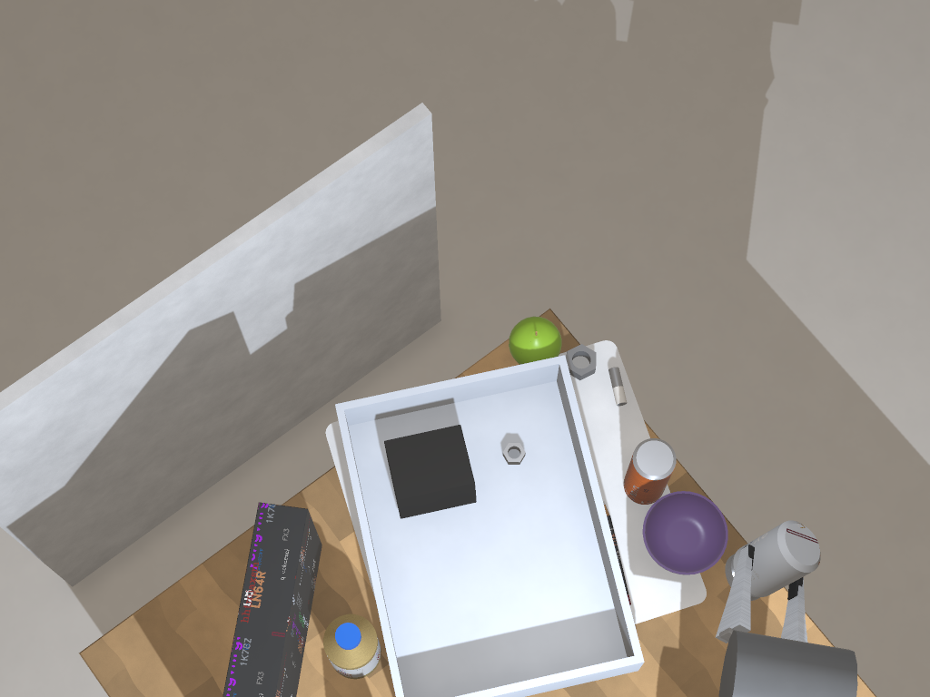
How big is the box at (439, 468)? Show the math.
Physical size ≈ 10.0 cm
Opposite edges: (391, 480), (469, 462)
Apparent size = √((469 - 391)² + (480 - 462)²) = 80 px
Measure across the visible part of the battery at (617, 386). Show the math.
Physical size ≈ 5.1 cm
Opposite edges: (613, 368), (622, 405)
Apparent size = √((622 - 613)² + (405 - 368)²) = 38 px
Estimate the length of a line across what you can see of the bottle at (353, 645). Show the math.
Physical size ≈ 6.3 cm
Opposite edges: (328, 658), (376, 634)
Apparent size = √((376 - 328)² + (658 - 634)²) = 54 px
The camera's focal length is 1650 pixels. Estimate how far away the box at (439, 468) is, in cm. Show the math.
Depth = focal length · physical size / apparent size = 1650 · 10.0 / 80 = 206.2 cm
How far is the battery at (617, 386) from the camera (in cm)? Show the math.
Depth = focal length · physical size / apparent size = 1650 · 5.1 / 38 = 221.4 cm
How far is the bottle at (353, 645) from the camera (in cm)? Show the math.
Depth = focal length · physical size / apparent size = 1650 · 6.3 / 54 = 192.5 cm
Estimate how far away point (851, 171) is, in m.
2.997
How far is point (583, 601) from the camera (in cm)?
207.7
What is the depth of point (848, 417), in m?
2.845
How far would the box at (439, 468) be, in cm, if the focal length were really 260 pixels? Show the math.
Depth = focal length · physical size / apparent size = 260 · 10.0 / 80 = 32.5 cm
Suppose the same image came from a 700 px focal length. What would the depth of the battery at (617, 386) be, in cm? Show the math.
Depth = focal length · physical size / apparent size = 700 · 5.1 / 38 = 93.9 cm
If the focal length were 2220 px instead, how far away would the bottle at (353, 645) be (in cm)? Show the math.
Depth = focal length · physical size / apparent size = 2220 · 6.3 / 54 = 259.0 cm
